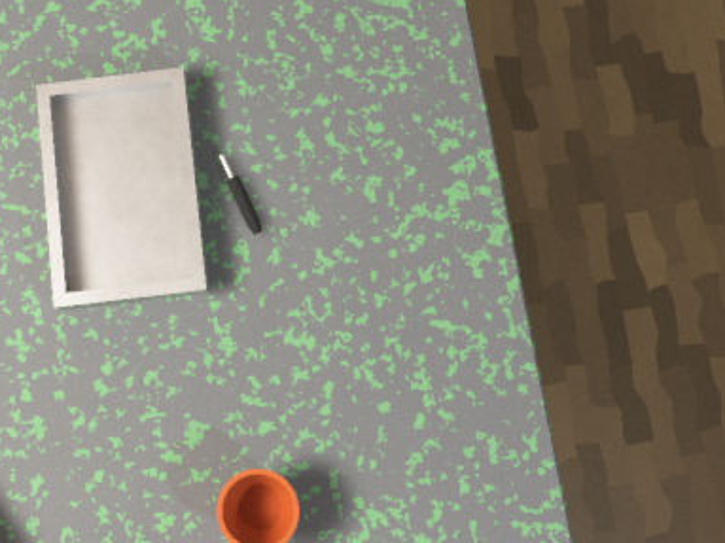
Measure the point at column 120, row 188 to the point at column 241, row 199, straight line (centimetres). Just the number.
8.2
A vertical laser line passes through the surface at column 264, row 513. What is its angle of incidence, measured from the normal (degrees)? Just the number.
0
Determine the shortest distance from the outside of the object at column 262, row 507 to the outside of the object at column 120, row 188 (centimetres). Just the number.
11.8
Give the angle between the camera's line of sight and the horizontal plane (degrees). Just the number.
83
